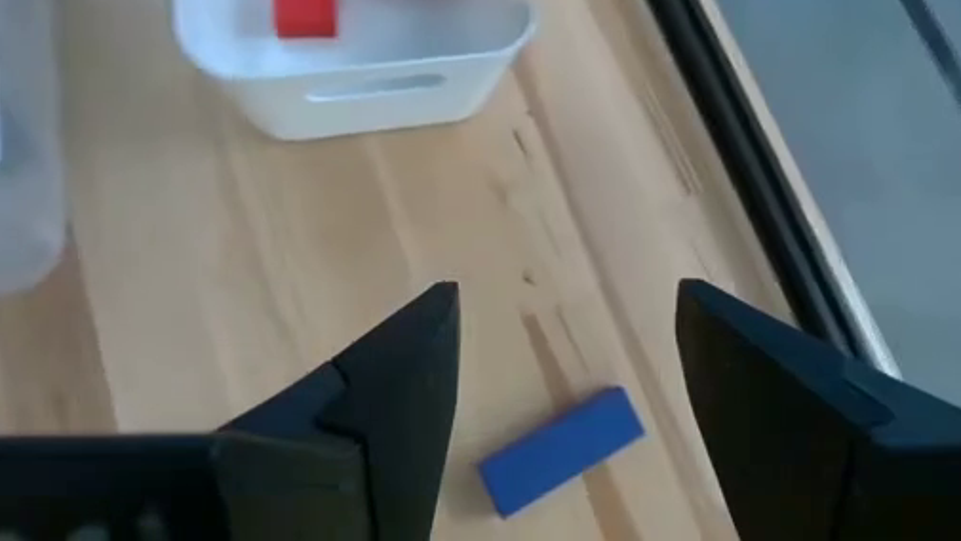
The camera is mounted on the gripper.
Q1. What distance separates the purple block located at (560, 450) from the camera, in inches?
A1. 10.8in

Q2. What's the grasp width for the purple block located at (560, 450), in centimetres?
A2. 2.7cm

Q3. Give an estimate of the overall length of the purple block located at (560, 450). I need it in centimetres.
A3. 7.5cm

